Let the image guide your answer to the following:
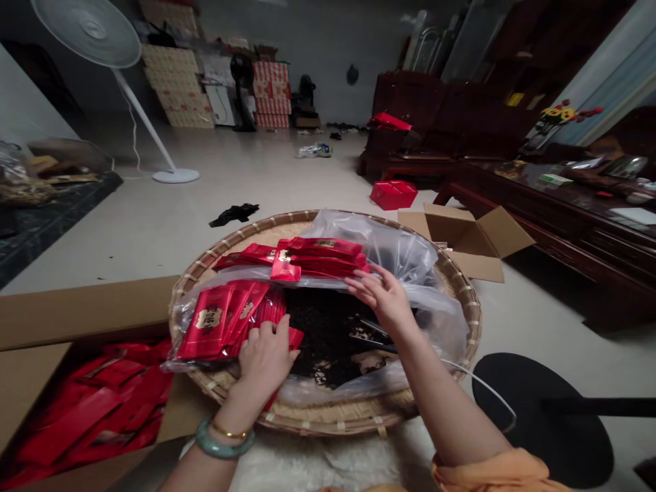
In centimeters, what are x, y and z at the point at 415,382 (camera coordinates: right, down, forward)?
(11.5, 23.9, 27.6)

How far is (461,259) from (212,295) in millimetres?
851

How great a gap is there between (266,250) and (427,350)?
14.97 inches

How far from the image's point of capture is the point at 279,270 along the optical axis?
414 millimetres

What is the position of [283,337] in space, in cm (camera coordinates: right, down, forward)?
(-7.2, 19.9, 35.5)

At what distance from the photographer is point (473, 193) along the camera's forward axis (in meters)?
1.27

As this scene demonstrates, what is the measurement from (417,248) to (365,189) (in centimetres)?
171.8

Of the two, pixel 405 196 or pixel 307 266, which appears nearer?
pixel 307 266

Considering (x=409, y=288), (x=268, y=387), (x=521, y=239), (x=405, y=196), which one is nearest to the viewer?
(x=268, y=387)

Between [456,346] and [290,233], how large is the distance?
22.90 inches

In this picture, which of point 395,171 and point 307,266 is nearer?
point 307,266

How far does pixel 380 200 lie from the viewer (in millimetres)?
1772

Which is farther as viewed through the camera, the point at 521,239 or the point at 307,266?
the point at 521,239

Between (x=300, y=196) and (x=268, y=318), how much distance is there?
1.77 metres

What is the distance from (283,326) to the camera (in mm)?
381

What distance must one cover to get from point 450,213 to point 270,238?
3.258 ft

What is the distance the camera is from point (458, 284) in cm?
53.6

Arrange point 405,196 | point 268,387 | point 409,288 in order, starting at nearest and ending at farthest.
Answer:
point 268,387, point 409,288, point 405,196

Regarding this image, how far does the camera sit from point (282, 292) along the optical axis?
0.48 m

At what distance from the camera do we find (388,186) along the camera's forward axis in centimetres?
170.4

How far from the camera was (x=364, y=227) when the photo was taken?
1.505 feet

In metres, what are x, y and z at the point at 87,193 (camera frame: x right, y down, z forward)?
(-1.548, -0.449, 1.466)

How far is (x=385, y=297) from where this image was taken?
305mm
